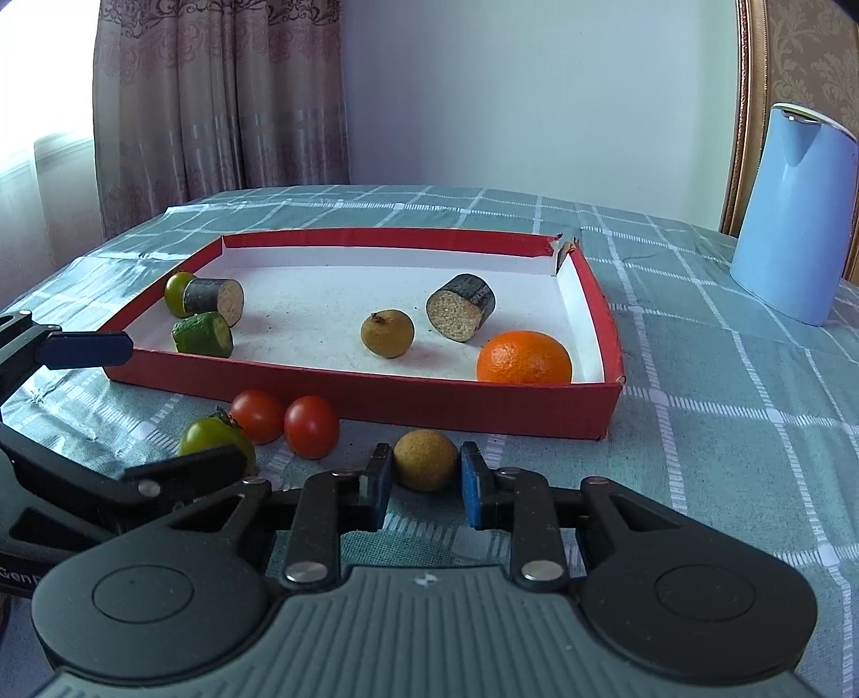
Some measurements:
If the image were rotated 90 degrees clockwise, would the green lime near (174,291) be below or above the orange near (526,357)? Answer: above
Which sideways nudge to the green lime is the risky one with the small yellow-brown fruit near (424,454) nearby, right or left from the camera's view? Answer: right
Suppose the orange near (526,357) slid a tiny bit right within the picture. Would its on-screen distance from the brown fruit near (389,331) grow? Answer: yes
If a background remover erased everything farther away than the nearer of the green lime and the orange near (526,357), would the green lime survive? Answer: no
If you scatter-plot the objects' pixel coordinates on matplotlib's default y-up axes without inverting them, which of the green lime or the small yellow-brown fruit near (424,454) is plotted higher? Answer: the small yellow-brown fruit
If a waterline drawn on the image rose steadily from its bottom edge, which of the small yellow-brown fruit near (424,454) or the green lime would it reach last? Answer: the green lime
